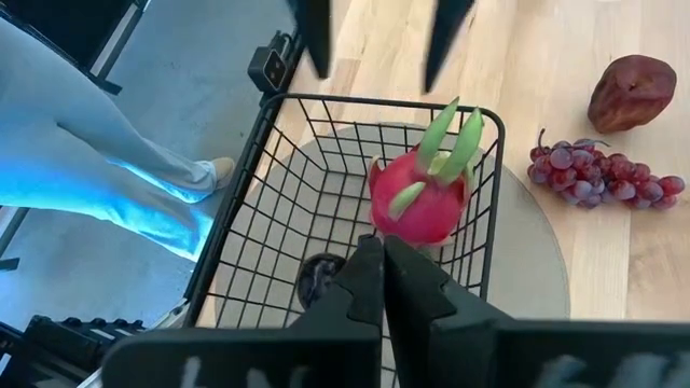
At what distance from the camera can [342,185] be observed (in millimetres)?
426

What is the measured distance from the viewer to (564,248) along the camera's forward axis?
34.5 cm

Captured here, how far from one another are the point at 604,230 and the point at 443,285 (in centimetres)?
36.4

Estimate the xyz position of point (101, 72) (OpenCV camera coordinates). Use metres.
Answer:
(-1.381, -0.684, 1.968)

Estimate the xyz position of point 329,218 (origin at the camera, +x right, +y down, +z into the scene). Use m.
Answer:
(-0.016, 0.031, 0.416)

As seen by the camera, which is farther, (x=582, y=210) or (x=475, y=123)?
(x=582, y=210)

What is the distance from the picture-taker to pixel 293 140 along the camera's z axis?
0.474 m

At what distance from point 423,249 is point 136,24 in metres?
2.485

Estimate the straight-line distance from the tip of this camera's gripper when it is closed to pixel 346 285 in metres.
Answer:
0.041

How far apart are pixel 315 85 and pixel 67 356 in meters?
0.467

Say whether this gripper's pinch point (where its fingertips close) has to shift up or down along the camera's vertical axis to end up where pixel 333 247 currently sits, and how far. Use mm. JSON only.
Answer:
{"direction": "down", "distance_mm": 45}

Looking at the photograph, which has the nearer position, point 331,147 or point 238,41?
point 331,147

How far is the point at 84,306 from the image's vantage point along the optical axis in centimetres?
144.2

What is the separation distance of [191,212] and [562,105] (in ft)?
3.922

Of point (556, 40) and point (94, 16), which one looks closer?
point (556, 40)

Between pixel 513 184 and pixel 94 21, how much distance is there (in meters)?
2.389

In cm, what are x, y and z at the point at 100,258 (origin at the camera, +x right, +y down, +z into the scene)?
(-106.6, 29.2, 151.3)

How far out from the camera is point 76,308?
1.450 meters

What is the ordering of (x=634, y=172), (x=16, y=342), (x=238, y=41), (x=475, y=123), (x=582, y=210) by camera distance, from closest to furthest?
(x=475, y=123), (x=634, y=172), (x=582, y=210), (x=16, y=342), (x=238, y=41)

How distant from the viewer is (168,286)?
1.382 m

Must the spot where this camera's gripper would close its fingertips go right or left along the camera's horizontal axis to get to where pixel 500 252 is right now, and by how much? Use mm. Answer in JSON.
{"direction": "right", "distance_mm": 152}

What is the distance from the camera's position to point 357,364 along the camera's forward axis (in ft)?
0.113

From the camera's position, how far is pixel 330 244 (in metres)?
0.402

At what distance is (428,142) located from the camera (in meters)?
0.265

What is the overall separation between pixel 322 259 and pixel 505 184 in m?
0.215

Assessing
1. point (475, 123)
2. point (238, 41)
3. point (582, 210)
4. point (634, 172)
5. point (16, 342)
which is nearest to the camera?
point (475, 123)

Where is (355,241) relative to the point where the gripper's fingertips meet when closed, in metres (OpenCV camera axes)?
(0.004, 0.038, 0.287)
